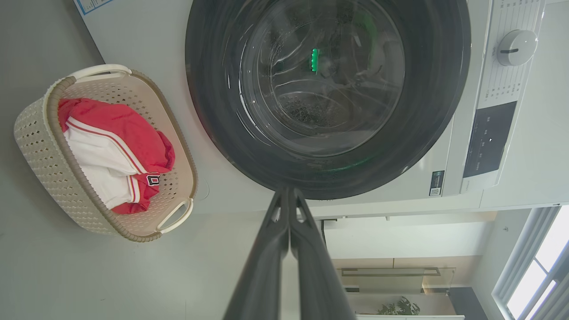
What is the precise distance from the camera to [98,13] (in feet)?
1.28

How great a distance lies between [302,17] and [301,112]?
7.13 inches

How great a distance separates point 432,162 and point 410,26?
0.28 meters

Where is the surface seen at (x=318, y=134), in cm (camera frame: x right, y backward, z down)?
(7.6, -49.8, -8.3)

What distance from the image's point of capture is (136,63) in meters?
0.44

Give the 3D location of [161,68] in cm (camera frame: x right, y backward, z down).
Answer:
(-25.7, -43.7, -21.2)

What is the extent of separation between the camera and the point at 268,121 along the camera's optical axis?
48.2 cm

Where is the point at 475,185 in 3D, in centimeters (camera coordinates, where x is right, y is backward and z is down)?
(45.2, -50.0, 3.4)

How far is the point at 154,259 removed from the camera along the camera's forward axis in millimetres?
593

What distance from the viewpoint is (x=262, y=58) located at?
43.3 cm

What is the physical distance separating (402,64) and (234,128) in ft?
1.13

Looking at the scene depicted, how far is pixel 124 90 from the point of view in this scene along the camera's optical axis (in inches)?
15.06

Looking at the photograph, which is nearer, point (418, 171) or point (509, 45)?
point (509, 45)

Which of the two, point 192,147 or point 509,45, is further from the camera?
point 192,147

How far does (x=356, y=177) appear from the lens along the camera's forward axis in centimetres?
47.7

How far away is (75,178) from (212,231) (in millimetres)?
654

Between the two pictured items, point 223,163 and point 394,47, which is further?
point 223,163

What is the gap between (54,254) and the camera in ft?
1.17

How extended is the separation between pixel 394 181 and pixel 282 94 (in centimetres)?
33.0

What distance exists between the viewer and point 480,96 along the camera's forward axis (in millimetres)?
398

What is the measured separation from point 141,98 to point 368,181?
49.5 cm
